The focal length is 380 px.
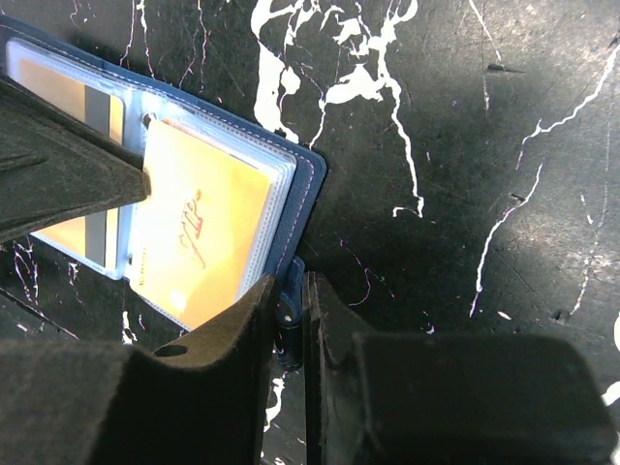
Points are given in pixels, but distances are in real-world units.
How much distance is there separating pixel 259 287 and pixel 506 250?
7.9cm

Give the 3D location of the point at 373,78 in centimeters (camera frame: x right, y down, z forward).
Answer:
(2.0, -5.0, 12.0)

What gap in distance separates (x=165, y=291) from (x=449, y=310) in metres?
0.12

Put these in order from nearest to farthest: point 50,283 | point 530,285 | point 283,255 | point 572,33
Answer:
point 572,33 < point 530,285 < point 283,255 < point 50,283

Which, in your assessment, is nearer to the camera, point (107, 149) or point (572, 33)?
point (572, 33)

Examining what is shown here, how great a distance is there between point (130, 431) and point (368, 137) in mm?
113

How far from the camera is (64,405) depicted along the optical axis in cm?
3.0

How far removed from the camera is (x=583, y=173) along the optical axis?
0.344ft

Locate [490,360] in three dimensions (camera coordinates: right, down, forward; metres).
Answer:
(0.016, 0.011, 0.033)

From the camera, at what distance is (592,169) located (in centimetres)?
10.4

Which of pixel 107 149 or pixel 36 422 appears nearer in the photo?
pixel 36 422

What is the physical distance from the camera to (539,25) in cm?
9.9

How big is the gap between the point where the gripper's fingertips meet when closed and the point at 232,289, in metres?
0.03

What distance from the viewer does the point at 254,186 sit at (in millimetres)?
137

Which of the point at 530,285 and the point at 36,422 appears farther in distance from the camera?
the point at 530,285

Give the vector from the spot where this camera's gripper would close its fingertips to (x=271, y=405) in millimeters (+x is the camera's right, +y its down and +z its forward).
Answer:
(-11, 66, 37)

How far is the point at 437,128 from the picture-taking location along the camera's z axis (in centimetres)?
11.7

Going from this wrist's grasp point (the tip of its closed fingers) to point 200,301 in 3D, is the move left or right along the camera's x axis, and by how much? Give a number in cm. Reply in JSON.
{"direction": "left", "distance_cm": 4.1}

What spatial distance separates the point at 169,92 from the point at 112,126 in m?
0.03

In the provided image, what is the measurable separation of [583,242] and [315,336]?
0.08 m

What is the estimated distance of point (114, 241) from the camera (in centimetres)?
17.9

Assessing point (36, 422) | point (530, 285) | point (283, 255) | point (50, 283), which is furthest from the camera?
point (50, 283)

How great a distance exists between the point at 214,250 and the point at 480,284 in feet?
0.33

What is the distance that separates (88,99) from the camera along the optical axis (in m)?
0.16

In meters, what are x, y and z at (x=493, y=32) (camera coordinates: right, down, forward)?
(0.050, -0.056, 0.103)

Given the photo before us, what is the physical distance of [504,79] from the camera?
10.6 centimetres

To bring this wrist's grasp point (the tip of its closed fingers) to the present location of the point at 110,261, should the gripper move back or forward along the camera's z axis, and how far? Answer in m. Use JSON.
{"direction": "forward", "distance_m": 0.036}
